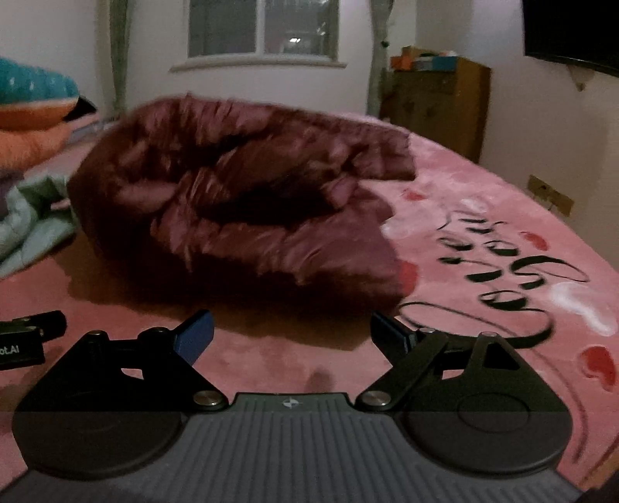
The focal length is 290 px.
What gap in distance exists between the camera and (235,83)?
2.073 m

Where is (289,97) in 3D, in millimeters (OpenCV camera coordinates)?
(-166, -1389, 2217)

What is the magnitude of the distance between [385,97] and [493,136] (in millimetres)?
1170

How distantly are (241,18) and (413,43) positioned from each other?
156.7cm

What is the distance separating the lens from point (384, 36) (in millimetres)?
1903

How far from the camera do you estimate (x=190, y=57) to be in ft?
6.294

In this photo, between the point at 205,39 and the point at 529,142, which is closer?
the point at 529,142

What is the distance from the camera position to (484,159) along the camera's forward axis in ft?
5.003

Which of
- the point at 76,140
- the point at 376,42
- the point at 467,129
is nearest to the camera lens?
the point at 76,140

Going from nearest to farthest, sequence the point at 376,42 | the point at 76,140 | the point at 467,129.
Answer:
the point at 76,140
the point at 467,129
the point at 376,42

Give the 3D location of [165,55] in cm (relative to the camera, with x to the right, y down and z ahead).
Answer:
(-123.7, -174.4, 179.9)

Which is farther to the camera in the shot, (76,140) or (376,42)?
(376,42)

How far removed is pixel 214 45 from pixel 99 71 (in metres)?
1.089

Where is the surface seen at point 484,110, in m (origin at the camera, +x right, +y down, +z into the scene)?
(1.114, -0.925, 1.386)

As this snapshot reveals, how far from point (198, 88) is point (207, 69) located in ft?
0.622

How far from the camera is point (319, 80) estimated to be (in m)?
2.173

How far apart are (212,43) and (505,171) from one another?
2.497 meters

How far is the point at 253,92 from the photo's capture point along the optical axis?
2.146 metres

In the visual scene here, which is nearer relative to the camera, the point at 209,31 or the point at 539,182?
the point at 539,182

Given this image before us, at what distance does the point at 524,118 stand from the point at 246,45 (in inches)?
87.84

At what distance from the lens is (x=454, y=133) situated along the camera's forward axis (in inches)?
57.84

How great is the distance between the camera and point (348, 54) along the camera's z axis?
206.7 cm

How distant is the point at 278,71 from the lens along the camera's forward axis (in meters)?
2.083
